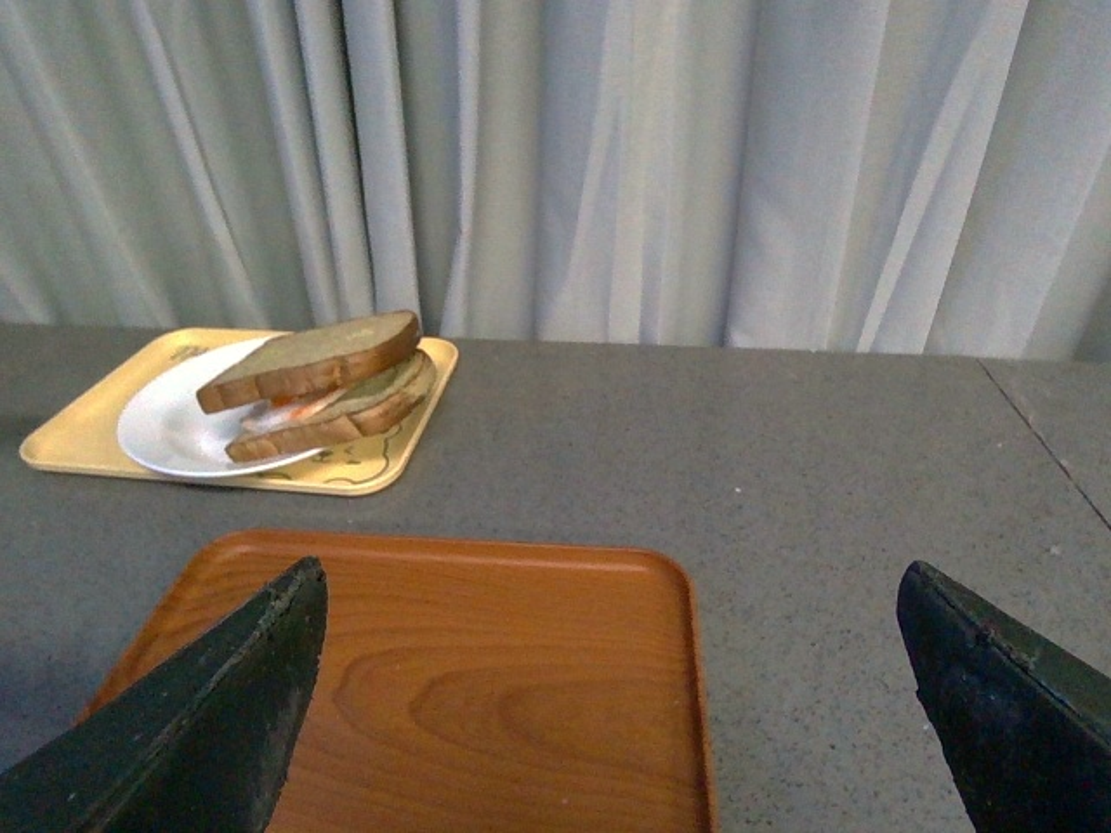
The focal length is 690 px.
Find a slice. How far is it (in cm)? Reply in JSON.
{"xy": [384, 398], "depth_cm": 47.0}
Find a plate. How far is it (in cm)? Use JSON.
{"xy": [164, 429], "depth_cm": 54.0}
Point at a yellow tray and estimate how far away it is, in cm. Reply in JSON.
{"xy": [75, 443], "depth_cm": 55.5}
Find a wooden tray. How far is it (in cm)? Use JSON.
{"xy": [511, 686], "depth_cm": 35.9}
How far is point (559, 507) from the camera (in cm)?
48.0
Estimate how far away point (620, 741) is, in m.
0.33
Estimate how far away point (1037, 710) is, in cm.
7.4
